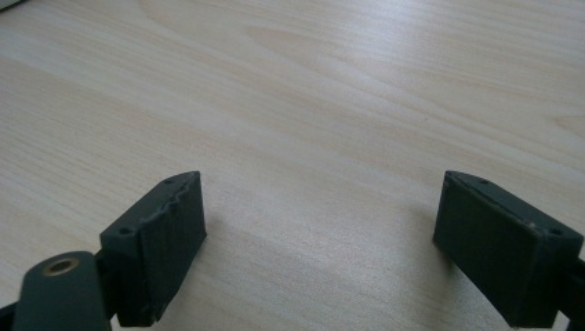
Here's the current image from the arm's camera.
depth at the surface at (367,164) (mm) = 118
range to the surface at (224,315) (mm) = 93
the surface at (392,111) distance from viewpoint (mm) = 131
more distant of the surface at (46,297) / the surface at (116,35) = surface at (116,35)
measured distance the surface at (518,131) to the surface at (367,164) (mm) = 68
